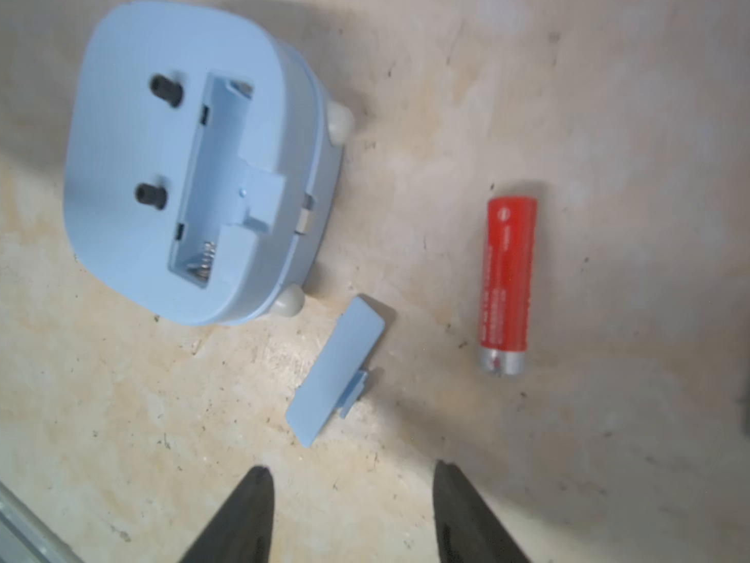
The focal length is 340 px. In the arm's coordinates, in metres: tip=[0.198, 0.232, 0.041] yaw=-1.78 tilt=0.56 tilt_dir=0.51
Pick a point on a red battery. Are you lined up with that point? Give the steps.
Red battery: at (512, 212)
Going straight down, the gripper lands at: (390, 420)
Gap right in the picture ≈ 0.038 m
Gap up in the picture ≈ 0.066 m
Picture right, in the arm's axes = (cos(yaw), sin(yaw)) = (cos(-1.78), sin(-1.78)) = (-0.208, -0.978)
Picture up, in the arm's axes = (-sin(yaw), cos(yaw)) = (0.978, -0.208)
Move = gap right × picture right + gap up × picture up = 0.038 × (-0.208, -0.978) + 0.066 × (0.978, -0.208) = (0.057, -0.051) m
Goal = tip + move = (0.198, 0.232) + (0.057, -0.051) = (0.255, 0.181) m
Distance to move = √(0.057² + (-0.051)²) = 0.076 m
Lined up (within 0.02 m)? 0.076 ≥ 0.02, so no
